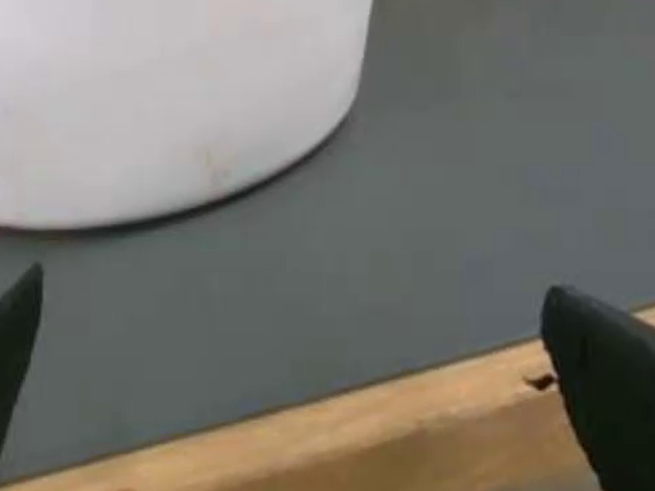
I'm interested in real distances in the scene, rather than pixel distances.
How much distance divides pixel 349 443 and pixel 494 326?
4.6 centimetres

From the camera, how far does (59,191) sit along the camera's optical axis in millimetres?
182

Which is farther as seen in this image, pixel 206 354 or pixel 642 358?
pixel 206 354

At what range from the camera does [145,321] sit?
166 mm

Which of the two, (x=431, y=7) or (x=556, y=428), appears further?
(x=431, y=7)

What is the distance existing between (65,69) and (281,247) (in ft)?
0.228

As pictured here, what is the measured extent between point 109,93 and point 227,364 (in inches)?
2.52

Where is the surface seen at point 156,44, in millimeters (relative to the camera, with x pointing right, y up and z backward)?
(-45, 39, -169)

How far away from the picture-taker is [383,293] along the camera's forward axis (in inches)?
6.89

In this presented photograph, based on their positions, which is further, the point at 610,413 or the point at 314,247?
the point at 314,247

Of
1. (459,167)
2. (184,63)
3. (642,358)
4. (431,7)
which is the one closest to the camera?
(642,358)

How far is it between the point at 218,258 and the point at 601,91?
16.2cm

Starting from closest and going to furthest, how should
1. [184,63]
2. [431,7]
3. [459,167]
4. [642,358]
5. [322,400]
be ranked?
[642,358], [322,400], [184,63], [459,167], [431,7]

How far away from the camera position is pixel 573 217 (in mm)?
200

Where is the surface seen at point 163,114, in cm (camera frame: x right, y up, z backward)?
(-4.6, 2.7, -17.9)

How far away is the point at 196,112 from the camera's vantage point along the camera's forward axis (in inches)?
7.21

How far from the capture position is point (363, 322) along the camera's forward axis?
167 mm

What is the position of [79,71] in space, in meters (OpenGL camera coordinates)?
(-0.065, 0.034, -0.165)

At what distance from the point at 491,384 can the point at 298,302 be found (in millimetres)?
50

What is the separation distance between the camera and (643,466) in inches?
4.01

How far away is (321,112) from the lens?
0.222 m

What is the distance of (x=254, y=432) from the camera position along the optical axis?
14.2 cm

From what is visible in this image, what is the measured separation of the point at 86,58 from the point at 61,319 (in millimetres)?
52
